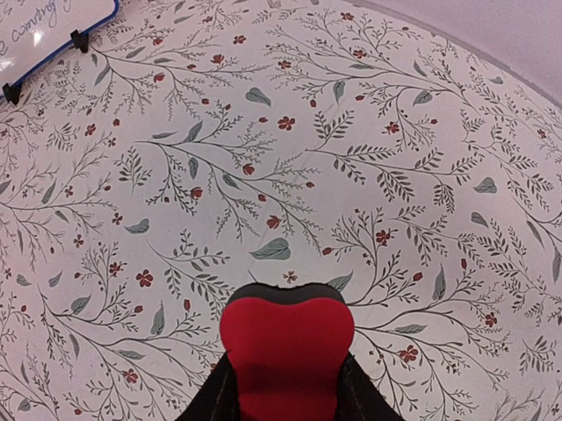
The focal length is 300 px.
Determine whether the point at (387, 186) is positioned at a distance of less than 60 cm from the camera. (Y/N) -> Y
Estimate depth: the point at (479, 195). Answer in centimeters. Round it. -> It's 26 cm away.
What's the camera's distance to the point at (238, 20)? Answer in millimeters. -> The point at (238, 20) sits about 338 mm away.
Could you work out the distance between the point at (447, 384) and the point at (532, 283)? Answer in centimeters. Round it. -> Around 14 cm, point to point.
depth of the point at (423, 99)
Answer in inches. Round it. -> Roughly 11 in.
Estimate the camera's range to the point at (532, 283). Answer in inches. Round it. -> Roughly 9 in.
